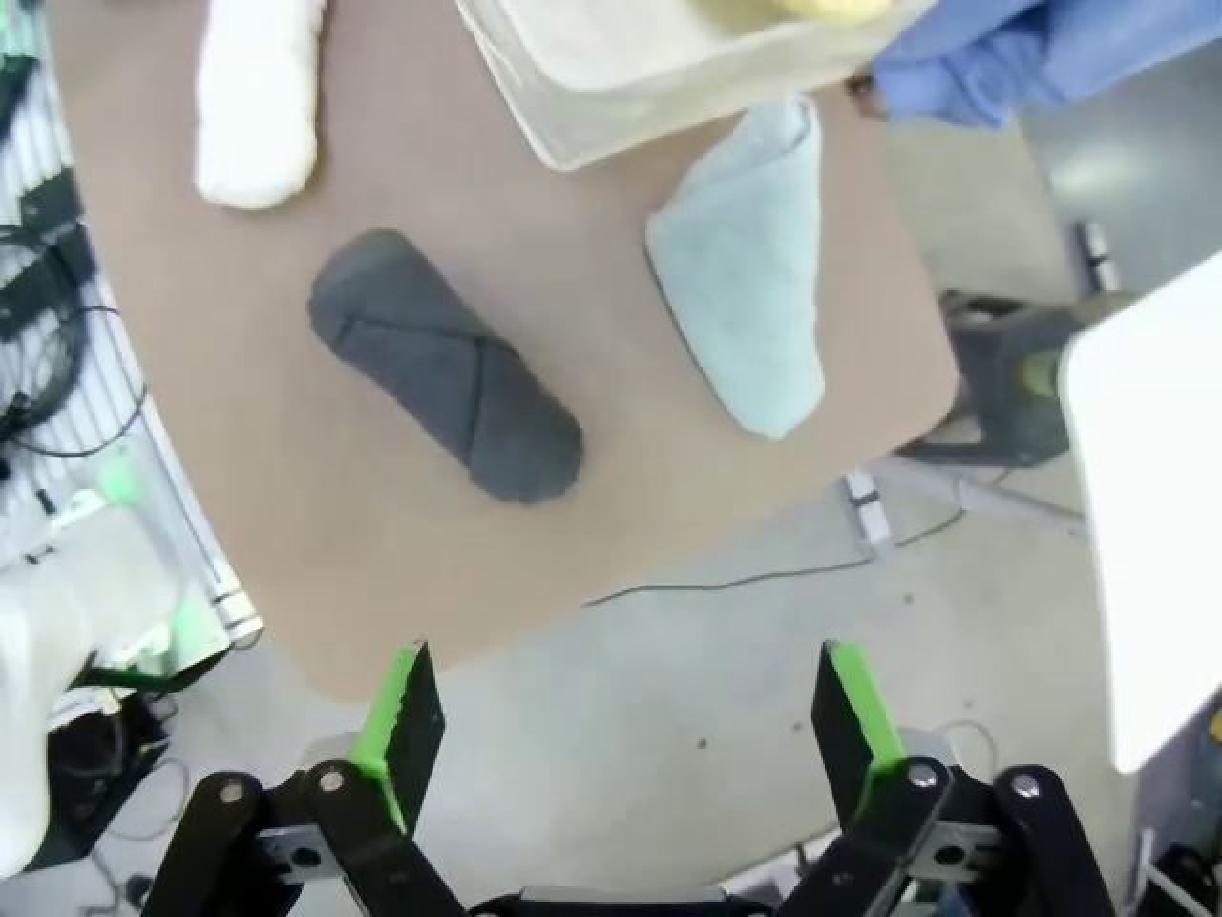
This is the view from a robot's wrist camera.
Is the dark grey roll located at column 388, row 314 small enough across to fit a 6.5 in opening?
Yes.
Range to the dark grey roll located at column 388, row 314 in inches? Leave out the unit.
15.6
